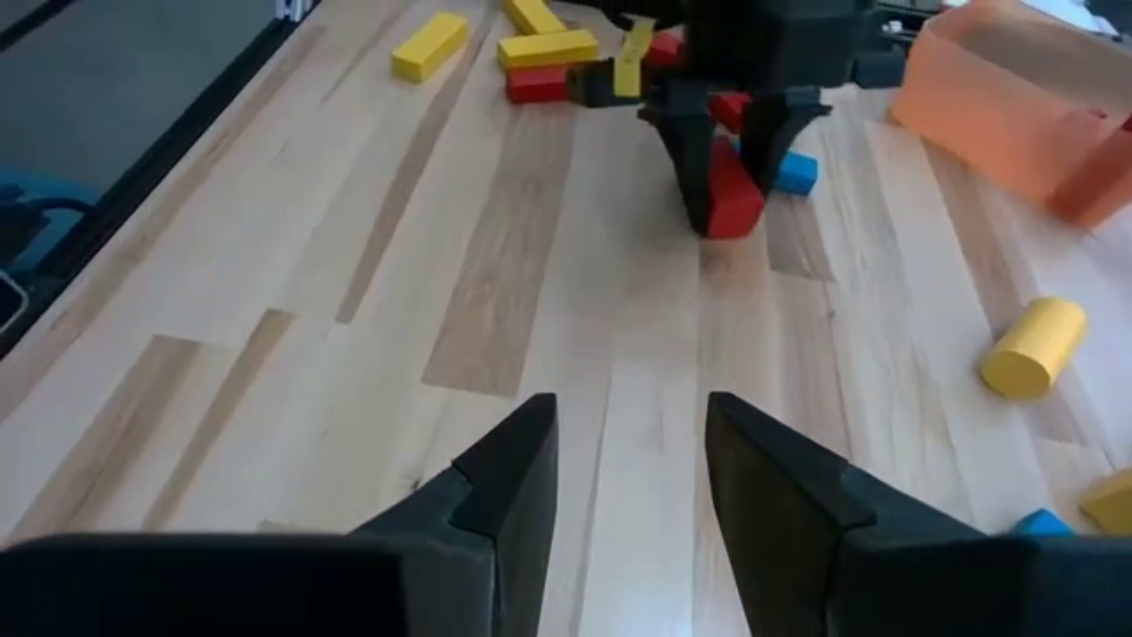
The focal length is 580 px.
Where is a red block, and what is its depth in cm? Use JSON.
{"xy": [736, 197], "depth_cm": 33.5}
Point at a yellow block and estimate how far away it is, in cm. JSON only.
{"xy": [563, 46], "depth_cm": 44.2}
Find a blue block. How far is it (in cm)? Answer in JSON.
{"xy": [1044, 521], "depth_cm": 25.0}
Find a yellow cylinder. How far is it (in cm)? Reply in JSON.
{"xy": [1023, 363], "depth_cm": 29.1}
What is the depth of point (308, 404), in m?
0.261
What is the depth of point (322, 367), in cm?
27.2
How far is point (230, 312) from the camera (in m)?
0.285
